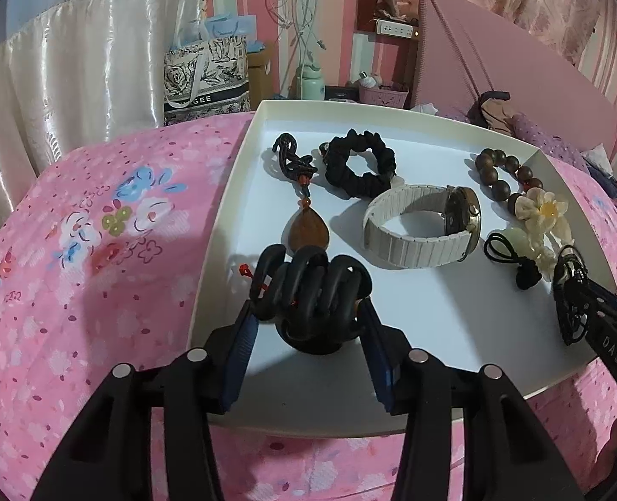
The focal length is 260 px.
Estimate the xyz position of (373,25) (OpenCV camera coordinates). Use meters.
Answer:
(0.250, -0.851, 0.696)

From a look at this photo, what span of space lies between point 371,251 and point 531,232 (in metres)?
0.144

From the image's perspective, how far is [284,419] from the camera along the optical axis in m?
0.104

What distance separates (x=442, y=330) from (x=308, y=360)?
3.04 inches

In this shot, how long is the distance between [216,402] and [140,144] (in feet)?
0.892

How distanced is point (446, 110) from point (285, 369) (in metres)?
1.115

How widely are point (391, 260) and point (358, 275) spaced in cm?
5.5

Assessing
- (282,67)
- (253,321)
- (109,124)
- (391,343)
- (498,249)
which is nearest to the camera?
(391,343)

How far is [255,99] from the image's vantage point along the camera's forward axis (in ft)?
2.323

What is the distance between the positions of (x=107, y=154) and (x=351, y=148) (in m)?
0.268

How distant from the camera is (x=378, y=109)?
209 millimetres

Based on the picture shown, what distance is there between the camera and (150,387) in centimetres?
6.2

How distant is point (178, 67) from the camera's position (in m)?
0.462

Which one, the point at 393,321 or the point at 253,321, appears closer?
the point at 253,321

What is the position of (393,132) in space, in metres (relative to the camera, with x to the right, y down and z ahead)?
(0.083, -0.114, 0.225)

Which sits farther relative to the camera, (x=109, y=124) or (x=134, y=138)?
(x=109, y=124)

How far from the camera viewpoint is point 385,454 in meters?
0.094

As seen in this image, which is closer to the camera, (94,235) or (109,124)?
(94,235)

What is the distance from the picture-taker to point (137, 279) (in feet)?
0.445

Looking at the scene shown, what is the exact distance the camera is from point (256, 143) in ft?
0.637

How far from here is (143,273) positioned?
139 millimetres

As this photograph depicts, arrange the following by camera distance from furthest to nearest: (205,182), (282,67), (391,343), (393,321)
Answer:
(282,67), (205,182), (393,321), (391,343)

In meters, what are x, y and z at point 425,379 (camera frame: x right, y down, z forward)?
(0.033, 0.036, 0.062)
